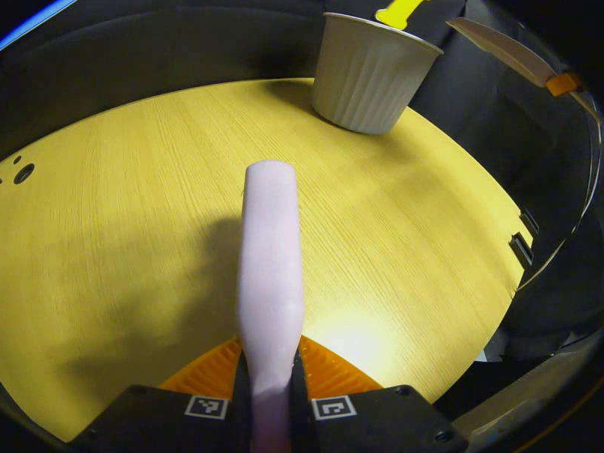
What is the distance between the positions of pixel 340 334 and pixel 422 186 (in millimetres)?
306

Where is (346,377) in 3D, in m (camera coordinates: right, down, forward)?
(0.024, 0.082, 0.093)

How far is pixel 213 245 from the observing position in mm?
221

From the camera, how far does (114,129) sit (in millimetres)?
277

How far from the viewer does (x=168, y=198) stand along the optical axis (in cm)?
23.6

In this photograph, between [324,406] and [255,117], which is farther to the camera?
[255,117]

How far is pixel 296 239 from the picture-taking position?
0.440 feet

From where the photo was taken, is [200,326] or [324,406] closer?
[324,406]

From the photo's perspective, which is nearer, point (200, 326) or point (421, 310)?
point (200, 326)

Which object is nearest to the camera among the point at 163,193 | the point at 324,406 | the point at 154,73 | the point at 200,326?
the point at 324,406

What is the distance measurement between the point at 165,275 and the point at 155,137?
0.245 meters

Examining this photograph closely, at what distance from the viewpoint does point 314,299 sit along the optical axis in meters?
0.215

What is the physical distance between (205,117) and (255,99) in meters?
0.126

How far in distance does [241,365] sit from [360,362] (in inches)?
5.54

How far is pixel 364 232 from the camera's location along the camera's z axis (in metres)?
0.277

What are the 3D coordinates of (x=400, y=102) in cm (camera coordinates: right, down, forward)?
(17.8, -24.0, 33.6)

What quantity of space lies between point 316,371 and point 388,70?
414mm

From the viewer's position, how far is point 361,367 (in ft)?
0.613

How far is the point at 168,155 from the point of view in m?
0.272

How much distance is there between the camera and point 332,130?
394 mm

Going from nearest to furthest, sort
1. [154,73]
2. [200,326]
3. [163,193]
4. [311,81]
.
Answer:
[200,326], [163,193], [154,73], [311,81]

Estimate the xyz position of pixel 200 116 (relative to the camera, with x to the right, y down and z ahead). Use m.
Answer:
(-0.165, -0.213, 0.337)

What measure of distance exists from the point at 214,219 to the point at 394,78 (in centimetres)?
35.4
